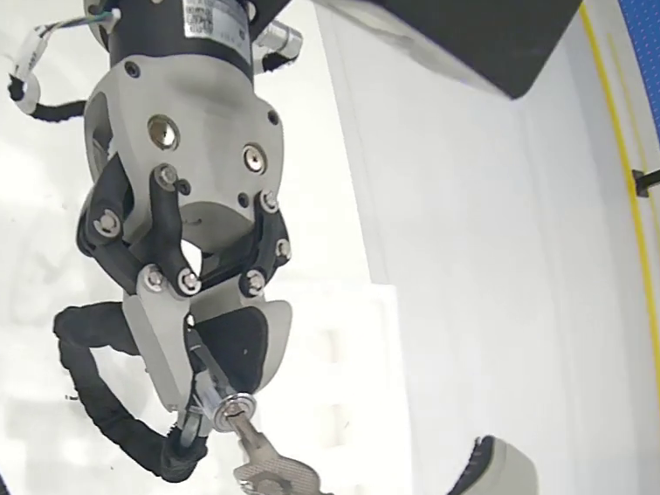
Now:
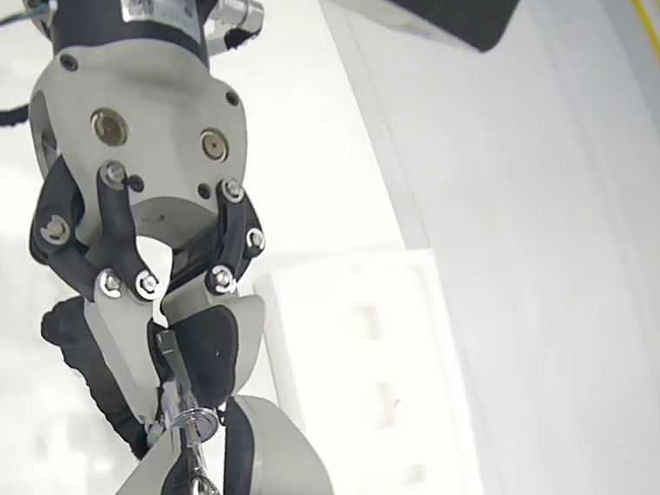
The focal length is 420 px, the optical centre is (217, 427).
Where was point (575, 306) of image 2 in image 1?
[511, 353]
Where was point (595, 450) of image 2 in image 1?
hidden
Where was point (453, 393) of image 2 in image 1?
[399, 421]
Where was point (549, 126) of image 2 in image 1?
[509, 184]
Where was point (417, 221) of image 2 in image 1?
[381, 254]
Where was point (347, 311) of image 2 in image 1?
[313, 333]
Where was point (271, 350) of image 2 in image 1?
hidden
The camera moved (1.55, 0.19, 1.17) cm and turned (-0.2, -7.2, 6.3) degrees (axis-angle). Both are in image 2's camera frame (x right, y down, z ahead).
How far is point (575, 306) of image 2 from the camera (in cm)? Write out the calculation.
Same point in image 1: (511, 353)
Lens distortion: too large to triangulate
Depth ≈ 139.8 cm
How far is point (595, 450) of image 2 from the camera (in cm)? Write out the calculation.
Same point in image 1: hidden, so can't triangulate
Depth ≈ 139.9 cm
